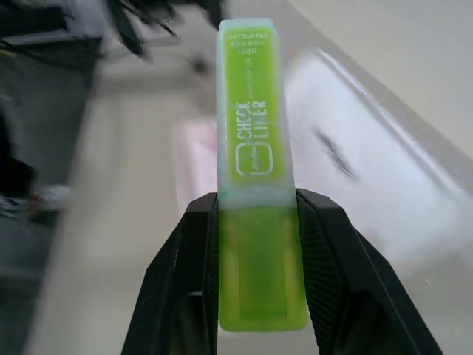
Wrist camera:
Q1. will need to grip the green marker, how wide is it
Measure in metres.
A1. 0.024

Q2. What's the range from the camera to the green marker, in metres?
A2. 0.083

